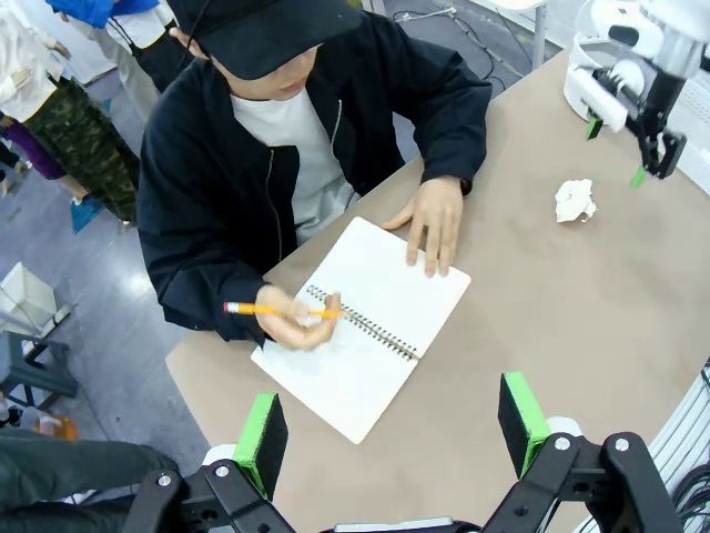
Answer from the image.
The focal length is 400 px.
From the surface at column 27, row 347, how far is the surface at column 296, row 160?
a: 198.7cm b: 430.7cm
a: 198.7cm
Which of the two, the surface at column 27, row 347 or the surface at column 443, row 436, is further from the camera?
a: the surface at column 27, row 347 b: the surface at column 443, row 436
a: the surface at column 27, row 347
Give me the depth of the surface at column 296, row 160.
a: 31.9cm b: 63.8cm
b: 63.8cm
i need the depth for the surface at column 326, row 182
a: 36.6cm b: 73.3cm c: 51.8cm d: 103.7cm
b: 73.3cm
